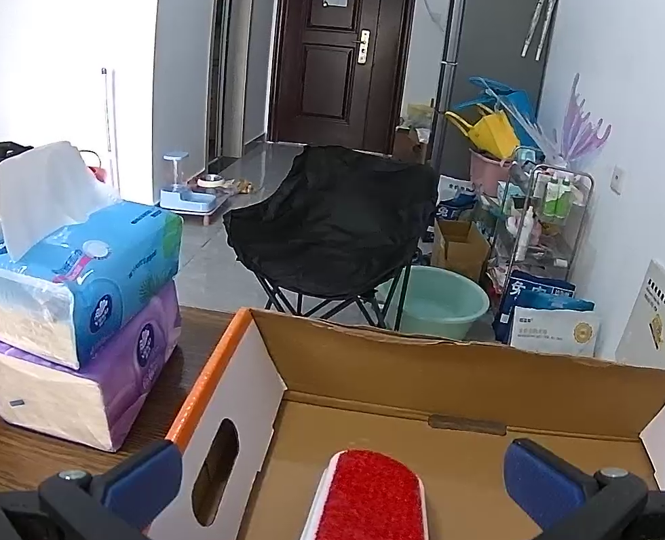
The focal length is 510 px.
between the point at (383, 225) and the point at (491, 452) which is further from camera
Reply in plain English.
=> The point at (383, 225).
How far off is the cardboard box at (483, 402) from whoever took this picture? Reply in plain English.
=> I'd say 0.33 m.
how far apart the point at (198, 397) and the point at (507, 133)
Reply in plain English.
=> roughly 2.32 m
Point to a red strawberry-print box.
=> This photo doesn't show any red strawberry-print box.
